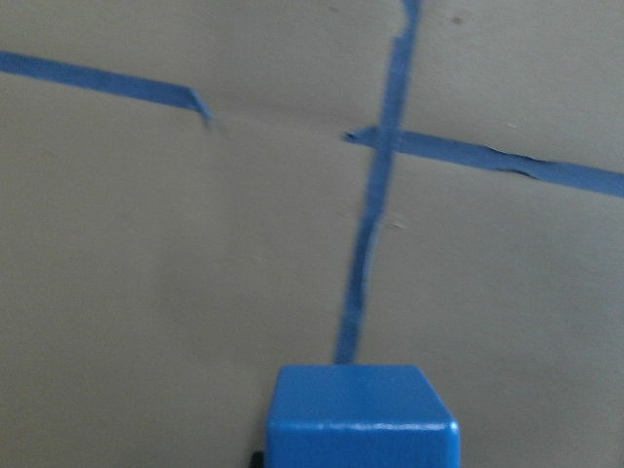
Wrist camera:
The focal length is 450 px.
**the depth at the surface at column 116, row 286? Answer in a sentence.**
The camera's distance to the surface at column 116, row 286 comes out to 205mm.

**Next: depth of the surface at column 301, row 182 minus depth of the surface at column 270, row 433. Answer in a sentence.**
The difference in camera distance, the surface at column 301, row 182 minus the surface at column 270, row 433, is 88mm.

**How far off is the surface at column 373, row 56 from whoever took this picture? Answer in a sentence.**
The surface at column 373, row 56 appears at a camera distance of 200mm.

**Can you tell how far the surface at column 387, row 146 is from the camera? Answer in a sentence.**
In this image, the depth of the surface at column 387, row 146 is roughly 200mm.

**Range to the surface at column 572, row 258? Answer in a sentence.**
In this image, the depth of the surface at column 572, row 258 is roughly 197mm.

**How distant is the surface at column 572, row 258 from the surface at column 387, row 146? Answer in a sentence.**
The distance separating the surface at column 387, row 146 and the surface at column 572, row 258 is roughly 95mm.

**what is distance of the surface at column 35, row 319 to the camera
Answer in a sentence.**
The z-distance from the camera to the surface at column 35, row 319 is 207mm.

